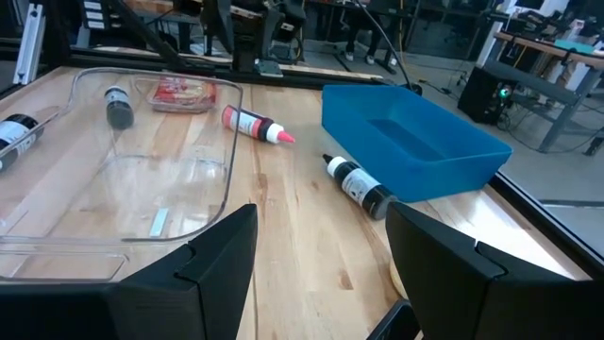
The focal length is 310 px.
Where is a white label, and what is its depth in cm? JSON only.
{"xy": [360, 182], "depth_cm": 36.0}
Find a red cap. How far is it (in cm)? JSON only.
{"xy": [284, 137], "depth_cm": 45.1}
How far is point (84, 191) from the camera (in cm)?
31.9
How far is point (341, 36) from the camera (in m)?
4.360
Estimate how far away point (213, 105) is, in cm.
55.0
